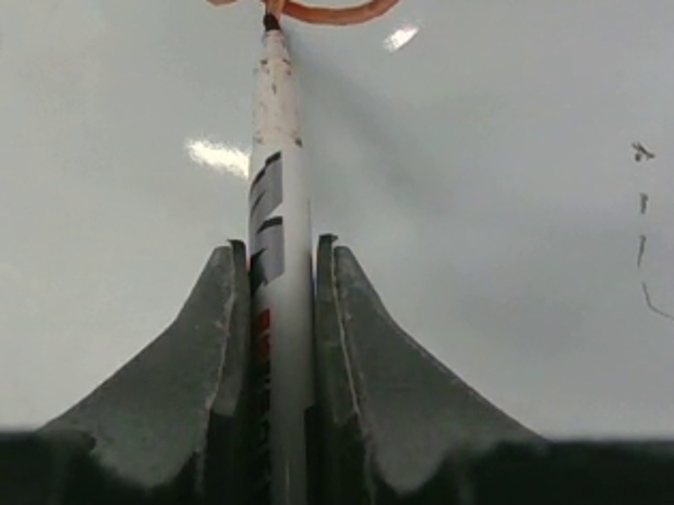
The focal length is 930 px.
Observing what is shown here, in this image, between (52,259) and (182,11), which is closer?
(182,11)

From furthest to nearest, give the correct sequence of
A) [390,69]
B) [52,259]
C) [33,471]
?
[52,259] > [390,69] > [33,471]

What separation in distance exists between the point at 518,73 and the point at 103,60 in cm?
8.6

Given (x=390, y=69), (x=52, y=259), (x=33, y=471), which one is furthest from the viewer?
(x=52, y=259)

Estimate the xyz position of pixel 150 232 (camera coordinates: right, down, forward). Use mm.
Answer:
(-42, -5, 208)

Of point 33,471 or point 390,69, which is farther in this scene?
point 390,69

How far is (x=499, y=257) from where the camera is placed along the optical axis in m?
0.181

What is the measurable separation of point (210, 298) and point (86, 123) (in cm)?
9.8

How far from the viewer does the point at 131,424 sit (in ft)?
0.254

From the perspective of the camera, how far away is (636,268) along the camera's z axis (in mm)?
173

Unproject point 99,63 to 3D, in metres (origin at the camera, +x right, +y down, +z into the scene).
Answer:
(-0.050, -0.040, 0.190)

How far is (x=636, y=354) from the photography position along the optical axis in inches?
7.14

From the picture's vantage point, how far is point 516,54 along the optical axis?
0.160 m

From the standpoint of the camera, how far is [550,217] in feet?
0.568

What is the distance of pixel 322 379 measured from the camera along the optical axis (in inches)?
3.65

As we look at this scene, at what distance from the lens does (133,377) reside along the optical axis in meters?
0.091

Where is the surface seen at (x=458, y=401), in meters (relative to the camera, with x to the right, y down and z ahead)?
(0.011, 0.013, 0.085)

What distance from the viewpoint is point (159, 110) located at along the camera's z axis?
0.626ft

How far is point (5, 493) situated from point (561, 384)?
0.168m

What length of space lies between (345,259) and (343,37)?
5.5 centimetres

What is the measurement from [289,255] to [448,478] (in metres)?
0.092
